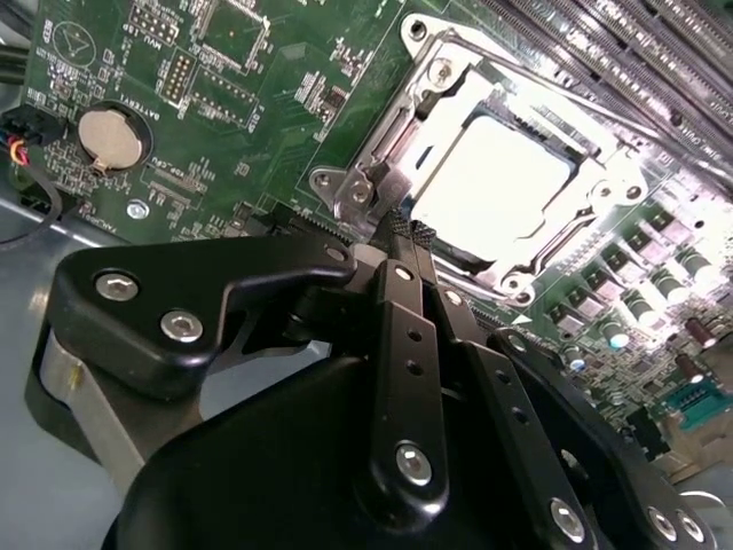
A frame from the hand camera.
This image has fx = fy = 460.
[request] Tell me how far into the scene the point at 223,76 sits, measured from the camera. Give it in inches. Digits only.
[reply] 6
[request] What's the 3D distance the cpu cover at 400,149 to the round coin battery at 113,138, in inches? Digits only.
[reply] 4
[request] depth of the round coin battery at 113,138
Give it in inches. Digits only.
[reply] 6
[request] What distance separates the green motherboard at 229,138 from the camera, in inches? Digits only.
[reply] 6
